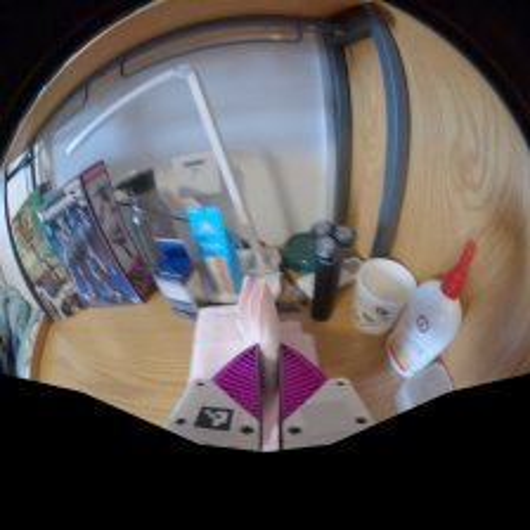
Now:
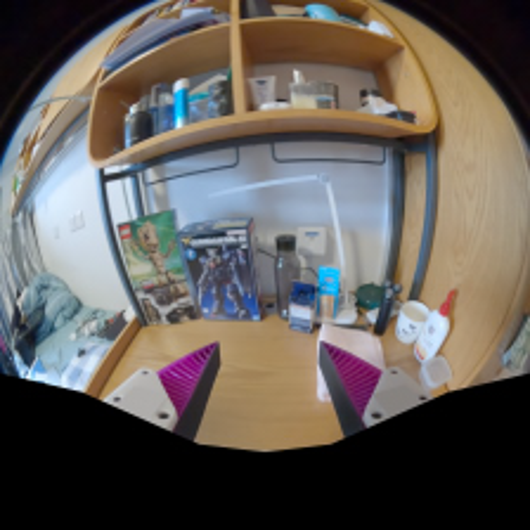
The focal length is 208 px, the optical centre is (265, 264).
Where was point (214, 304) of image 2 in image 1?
[88, 287]
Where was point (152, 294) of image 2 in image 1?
[43, 286]
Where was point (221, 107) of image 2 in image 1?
out of view
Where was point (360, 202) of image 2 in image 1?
[277, 110]
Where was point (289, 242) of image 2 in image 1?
[137, 180]
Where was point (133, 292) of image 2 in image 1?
[33, 287]
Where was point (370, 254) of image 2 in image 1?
[303, 187]
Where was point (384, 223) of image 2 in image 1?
[321, 139]
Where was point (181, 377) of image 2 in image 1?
on the gripper
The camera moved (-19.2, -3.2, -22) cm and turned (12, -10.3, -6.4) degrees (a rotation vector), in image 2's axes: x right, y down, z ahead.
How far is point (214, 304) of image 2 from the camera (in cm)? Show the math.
Match in image 1: (88, 287)
Lens distortion: too large to triangulate
Estimated depth ~ 61.0 cm
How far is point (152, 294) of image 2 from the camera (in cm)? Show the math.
Match in image 1: (43, 286)
Lens distortion: too large to triangulate
Estimated depth ~ 59.4 cm
